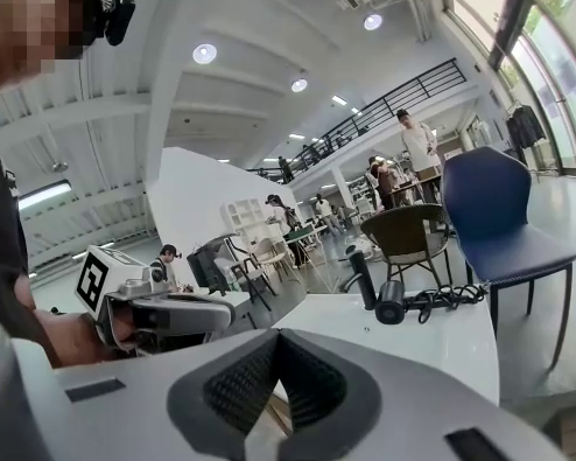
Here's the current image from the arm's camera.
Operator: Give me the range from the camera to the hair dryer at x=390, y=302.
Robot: about 0.36 m
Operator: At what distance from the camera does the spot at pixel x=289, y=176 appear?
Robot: about 7.65 m
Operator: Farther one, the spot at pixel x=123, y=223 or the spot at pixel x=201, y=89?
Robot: the spot at pixel x=201, y=89
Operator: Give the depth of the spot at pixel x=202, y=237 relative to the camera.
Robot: about 3.07 m
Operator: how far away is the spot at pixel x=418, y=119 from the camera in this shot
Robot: about 3.89 m
